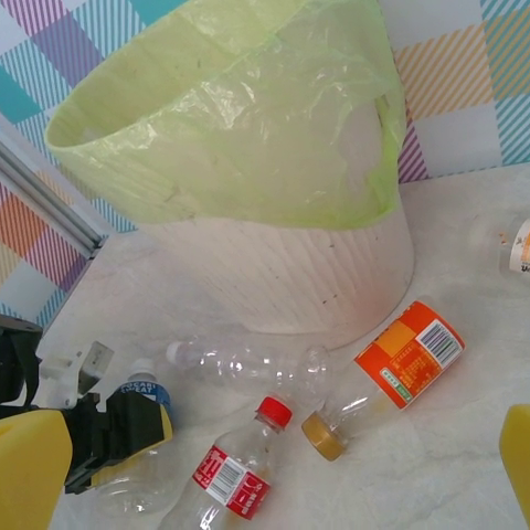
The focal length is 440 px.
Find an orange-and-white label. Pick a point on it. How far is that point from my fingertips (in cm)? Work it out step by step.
Where the fingertips would meet: pixel (283, 430), depth: about 9.3 cm
Orange-and-white label: pixel (405, 359), depth: about 34.6 cm
Ahead = object depth - fingertip depth = 34.6 - 9.3 = 25.3 cm
Right of the fingertips: about 10.2 cm
Down from the fingertips: about 3.9 cm
Straight-line distance = sqrt(ahead^2 + right^2 + down^2) = sqrt(25.3^2 + 10.2^2 + 3.9^2) = 27.6 cm
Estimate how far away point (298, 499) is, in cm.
37.0
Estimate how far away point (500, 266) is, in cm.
38.8
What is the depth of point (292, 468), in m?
0.39
